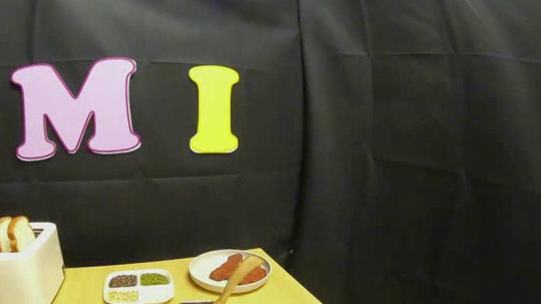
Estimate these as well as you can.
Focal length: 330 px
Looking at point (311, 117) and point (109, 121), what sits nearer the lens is point (109, 121).
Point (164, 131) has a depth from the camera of ninety-one centimetres.
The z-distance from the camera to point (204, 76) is ninety-nine centimetres.
